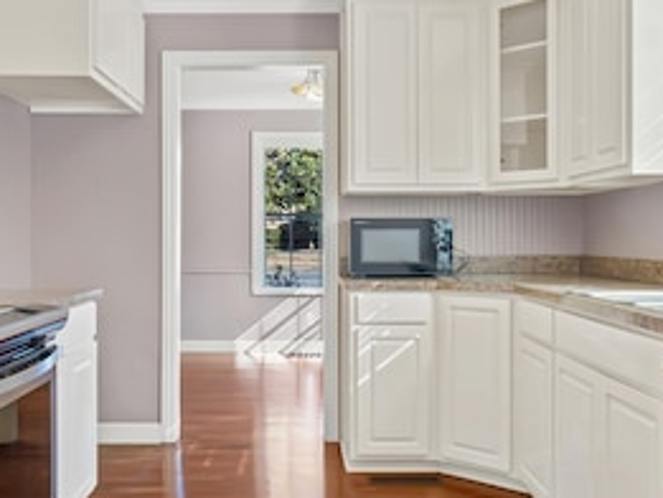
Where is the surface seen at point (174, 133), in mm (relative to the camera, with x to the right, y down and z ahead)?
(-861, -624, 4095)

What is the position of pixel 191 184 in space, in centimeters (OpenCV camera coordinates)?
(-140, -64, 747)

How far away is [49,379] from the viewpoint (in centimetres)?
219

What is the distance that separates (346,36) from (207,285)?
422 centimetres

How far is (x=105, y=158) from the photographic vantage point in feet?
13.3

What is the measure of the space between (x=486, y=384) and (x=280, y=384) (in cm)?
265

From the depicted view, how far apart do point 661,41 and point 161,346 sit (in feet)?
9.06

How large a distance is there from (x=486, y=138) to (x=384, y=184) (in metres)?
0.54

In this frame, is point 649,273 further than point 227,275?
No

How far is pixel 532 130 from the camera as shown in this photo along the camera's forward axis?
144 inches

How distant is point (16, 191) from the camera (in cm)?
390

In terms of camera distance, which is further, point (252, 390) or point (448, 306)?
point (252, 390)

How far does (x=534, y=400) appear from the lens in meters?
2.97

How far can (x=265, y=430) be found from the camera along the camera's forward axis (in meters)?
4.34

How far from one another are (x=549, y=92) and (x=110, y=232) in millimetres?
2350

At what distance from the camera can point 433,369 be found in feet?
11.4

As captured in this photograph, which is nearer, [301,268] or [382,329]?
[382,329]

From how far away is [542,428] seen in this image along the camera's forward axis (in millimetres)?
2883

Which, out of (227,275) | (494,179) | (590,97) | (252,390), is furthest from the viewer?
(227,275)

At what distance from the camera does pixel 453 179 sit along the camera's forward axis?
12.3 feet

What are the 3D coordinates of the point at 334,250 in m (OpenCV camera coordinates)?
(0.01, 0.01, 4.03)

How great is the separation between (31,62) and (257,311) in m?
4.68

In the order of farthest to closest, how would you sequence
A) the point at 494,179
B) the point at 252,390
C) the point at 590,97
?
the point at 252,390 → the point at 494,179 → the point at 590,97
